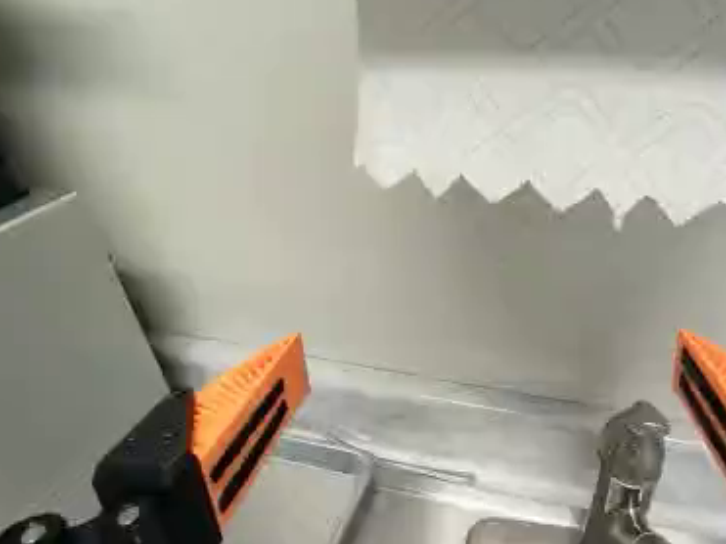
which is deeper point (621,347) or point (132,114) Point (132,114)
which is deeper point (314,14) or point (427,427) Point (427,427)
which is deeper point (633,294) or point (523,492) Point (523,492)
From this vantage point, how far off is point (498,32)? Measure in cm. Round it. 15 cm
